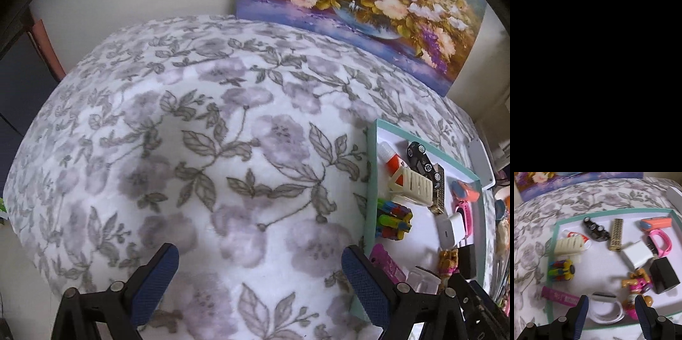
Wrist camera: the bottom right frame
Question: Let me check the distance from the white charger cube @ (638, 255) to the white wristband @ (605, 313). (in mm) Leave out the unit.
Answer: 111

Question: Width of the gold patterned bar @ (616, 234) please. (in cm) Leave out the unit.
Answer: 2

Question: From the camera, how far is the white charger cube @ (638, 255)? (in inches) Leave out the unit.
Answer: 7

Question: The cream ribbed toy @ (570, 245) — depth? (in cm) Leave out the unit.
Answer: 18

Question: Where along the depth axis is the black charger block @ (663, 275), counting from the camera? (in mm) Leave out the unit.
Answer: 153

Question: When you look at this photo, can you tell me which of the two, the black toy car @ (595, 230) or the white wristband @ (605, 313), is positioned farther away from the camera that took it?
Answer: black toy car

